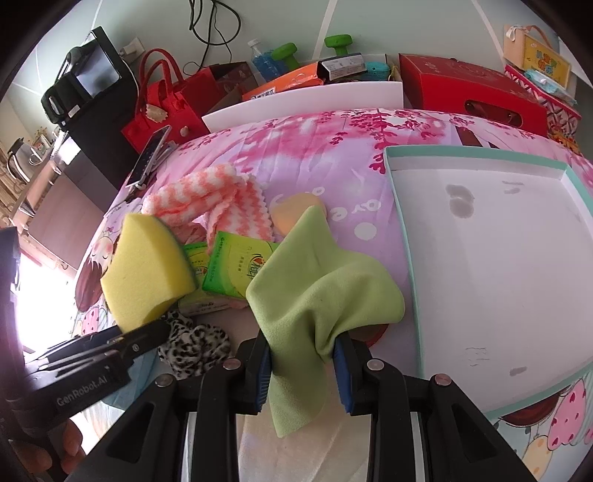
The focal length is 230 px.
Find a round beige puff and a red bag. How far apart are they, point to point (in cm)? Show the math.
Round beige puff: pixel (285, 215), depth ≈ 20.2 cm
Red bag: pixel (186, 99), depth ≈ 35.3 cm
Offset in the image plane ≈ 38.5 cm
Depth offset = 35.3 - 20.2 = 15.1 cm
Distance = √(offset in the image plane² + depth offset²) = √(38.5² + 15.1²) = 41.4 cm
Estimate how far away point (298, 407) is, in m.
0.099
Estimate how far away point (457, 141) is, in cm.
21.3
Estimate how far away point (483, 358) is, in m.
0.109
